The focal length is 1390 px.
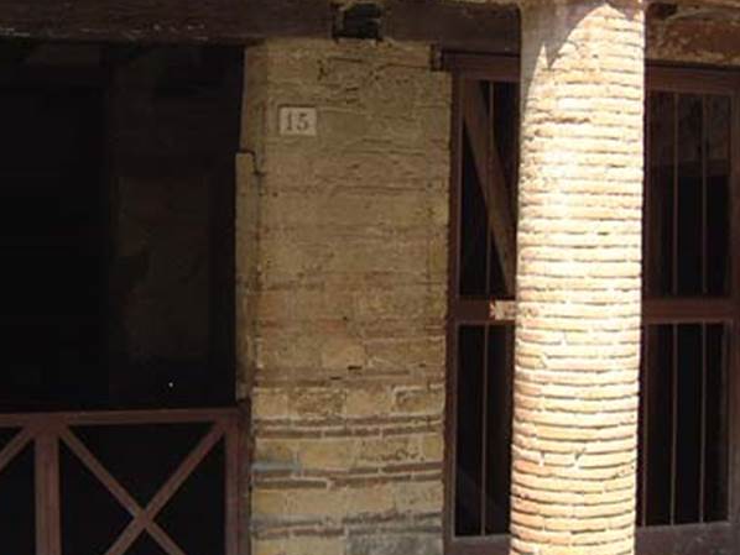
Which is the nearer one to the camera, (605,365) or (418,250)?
(605,365)

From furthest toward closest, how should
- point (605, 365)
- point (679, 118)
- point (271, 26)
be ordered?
point (679, 118) → point (271, 26) → point (605, 365)

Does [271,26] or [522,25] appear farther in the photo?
[271,26]

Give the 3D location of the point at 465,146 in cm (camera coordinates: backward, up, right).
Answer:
(-764, 72, 53)

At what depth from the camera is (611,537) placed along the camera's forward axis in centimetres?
549

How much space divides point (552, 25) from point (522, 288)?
1048 millimetres

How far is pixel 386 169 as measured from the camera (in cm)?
723

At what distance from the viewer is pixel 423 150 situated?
730cm

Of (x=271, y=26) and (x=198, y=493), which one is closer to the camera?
(x=271, y=26)

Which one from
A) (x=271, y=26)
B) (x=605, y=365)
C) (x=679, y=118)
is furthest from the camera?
(x=679, y=118)

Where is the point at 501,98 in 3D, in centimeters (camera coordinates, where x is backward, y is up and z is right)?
(-788, 102, 75)

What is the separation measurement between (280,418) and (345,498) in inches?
21.9

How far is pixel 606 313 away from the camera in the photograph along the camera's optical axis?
5.42m

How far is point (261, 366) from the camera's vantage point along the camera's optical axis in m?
7.05

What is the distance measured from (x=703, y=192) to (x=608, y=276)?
10.4 feet

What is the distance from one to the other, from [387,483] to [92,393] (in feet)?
18.0

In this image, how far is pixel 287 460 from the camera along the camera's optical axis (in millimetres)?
7123

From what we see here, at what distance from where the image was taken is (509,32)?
7096 millimetres

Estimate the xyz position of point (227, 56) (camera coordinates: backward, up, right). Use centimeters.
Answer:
(-861, 137, -88)

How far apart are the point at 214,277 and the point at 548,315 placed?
5042 millimetres

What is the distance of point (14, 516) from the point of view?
360 inches

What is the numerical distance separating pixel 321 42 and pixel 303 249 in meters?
1.05

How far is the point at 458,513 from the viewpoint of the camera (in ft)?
26.4
